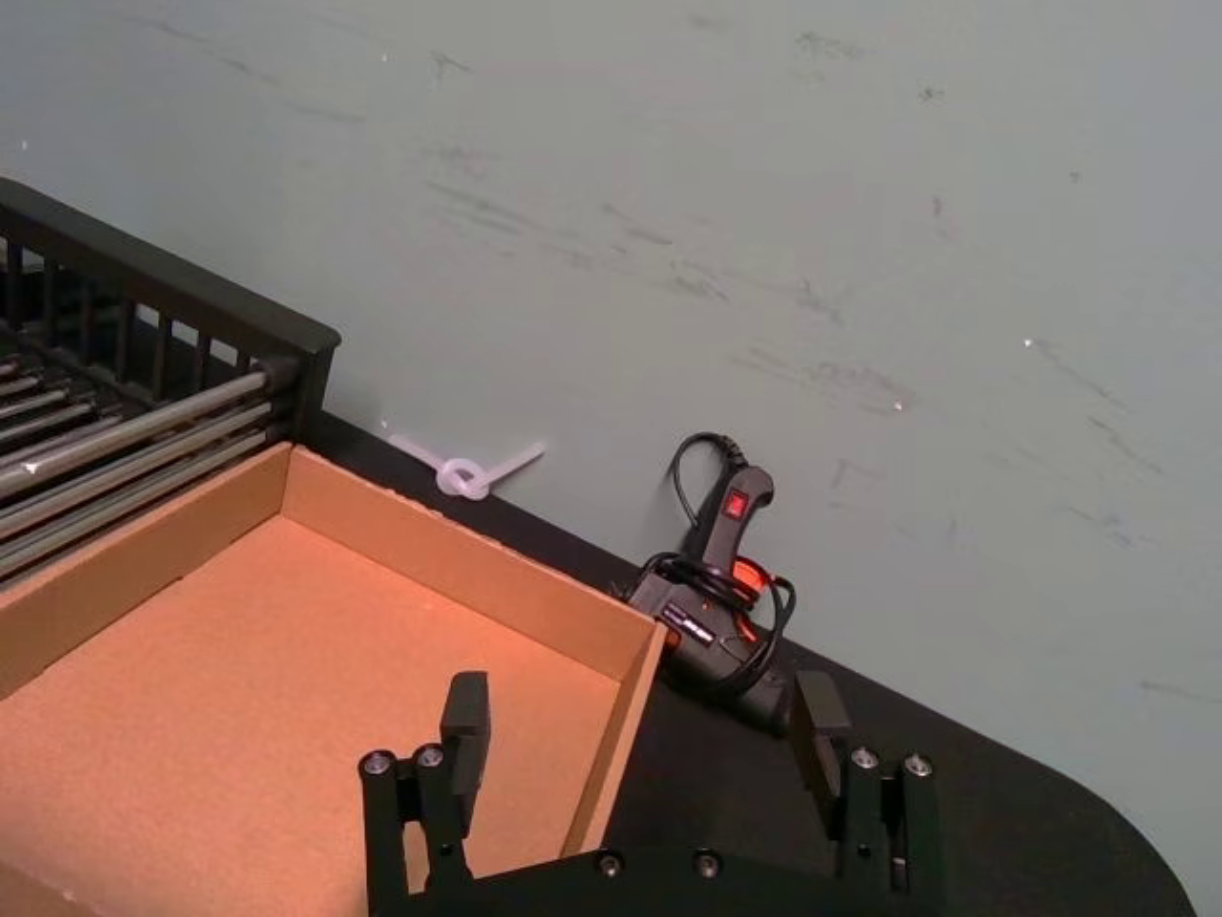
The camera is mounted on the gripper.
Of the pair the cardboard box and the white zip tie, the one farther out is the white zip tie.
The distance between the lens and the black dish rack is 38cm.
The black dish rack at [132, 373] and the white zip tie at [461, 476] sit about 18cm from each other.
